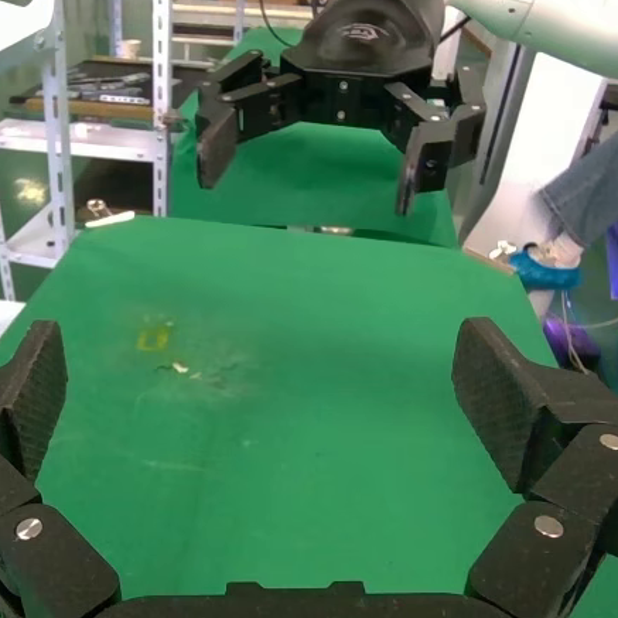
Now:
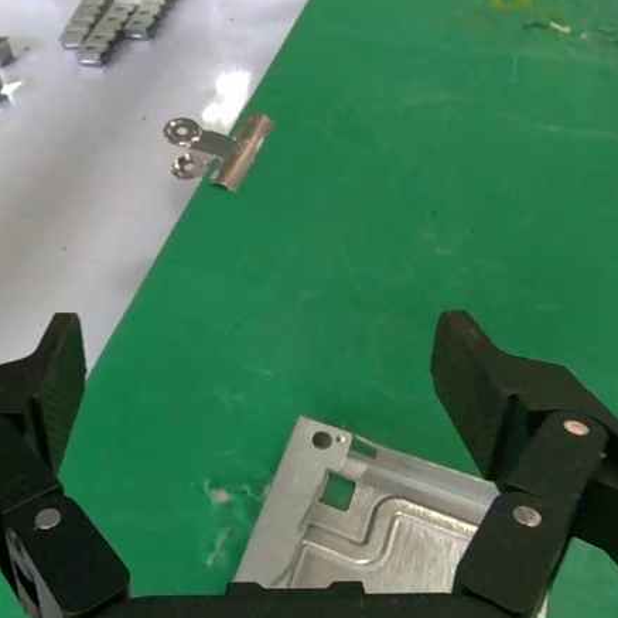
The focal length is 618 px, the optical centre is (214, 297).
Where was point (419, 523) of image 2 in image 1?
out of view
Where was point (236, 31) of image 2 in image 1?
out of view
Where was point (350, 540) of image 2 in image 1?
out of view
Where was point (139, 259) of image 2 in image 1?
out of view
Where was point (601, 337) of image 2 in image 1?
out of view
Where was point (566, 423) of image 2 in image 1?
on the gripper
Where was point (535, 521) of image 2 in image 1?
on the gripper
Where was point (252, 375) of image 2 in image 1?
out of view
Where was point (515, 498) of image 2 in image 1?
on the gripper
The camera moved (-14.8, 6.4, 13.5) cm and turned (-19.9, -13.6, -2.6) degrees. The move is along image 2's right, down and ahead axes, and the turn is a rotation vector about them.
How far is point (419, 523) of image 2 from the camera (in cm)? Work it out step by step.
Match in image 1: out of view, so can't triangulate
Estimated depth ~ 24.0 cm
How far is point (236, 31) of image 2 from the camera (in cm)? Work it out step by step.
Match in image 1: out of view, so can't triangulate
Estimated depth ~ 69.9 cm
